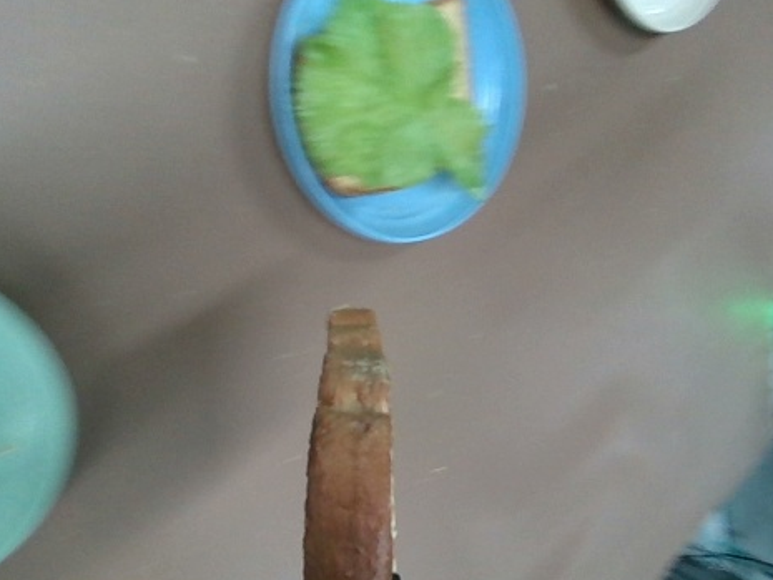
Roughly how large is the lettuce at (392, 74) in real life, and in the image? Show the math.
True size ≈ 11.3 cm
Edge pixels: (384, 186), (398, 4)
Apparent size = √((398 − 384)² + (186 − 4)²) = 183 px
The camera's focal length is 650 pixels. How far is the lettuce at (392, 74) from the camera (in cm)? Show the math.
Depth = focal length × true size ÷ apparent size = 650 × 11.3 ÷ 183 = 40.1 cm
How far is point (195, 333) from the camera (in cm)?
42.6
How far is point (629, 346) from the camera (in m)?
0.666
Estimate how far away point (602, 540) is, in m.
0.742
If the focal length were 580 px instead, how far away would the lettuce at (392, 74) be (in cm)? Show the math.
Depth = focal length × true size ÷ apparent size = 580 × 11.3 ÷ 183 = 35.8 cm
